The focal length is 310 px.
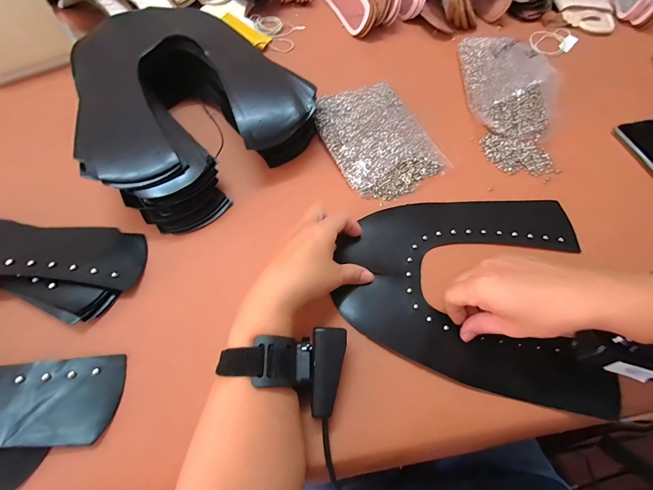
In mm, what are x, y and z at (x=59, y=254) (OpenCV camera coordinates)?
(-270, 10, 315)

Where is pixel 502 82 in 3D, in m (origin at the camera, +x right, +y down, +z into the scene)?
(0.271, -0.250, 0.478)

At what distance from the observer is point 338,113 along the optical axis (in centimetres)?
41.3

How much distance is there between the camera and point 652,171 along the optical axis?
428 mm

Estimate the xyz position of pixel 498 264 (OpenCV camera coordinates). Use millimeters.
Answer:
(149, 17, 268)

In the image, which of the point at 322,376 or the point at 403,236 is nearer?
the point at 322,376

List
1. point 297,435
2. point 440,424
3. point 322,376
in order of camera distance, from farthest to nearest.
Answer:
point 440,424
point 322,376
point 297,435

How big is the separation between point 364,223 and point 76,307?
306 mm

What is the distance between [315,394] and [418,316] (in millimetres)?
133

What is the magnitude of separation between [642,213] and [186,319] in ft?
2.31

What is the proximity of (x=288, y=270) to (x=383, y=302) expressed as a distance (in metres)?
0.12

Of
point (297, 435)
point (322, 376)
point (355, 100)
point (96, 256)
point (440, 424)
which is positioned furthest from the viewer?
point (355, 100)

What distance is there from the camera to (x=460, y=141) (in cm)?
45.8

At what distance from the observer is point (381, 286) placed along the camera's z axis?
332 mm

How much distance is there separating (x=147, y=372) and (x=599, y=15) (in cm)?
91.4

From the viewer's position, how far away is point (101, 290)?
30.8 cm

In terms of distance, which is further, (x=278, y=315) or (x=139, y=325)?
(x=139, y=325)

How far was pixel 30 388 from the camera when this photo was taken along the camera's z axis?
0.27 meters

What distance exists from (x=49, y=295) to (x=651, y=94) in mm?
898

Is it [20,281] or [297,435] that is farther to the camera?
[20,281]

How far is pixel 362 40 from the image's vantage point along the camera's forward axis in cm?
53.8

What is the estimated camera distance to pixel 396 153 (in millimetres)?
405

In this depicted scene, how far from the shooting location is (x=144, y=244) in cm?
34.6
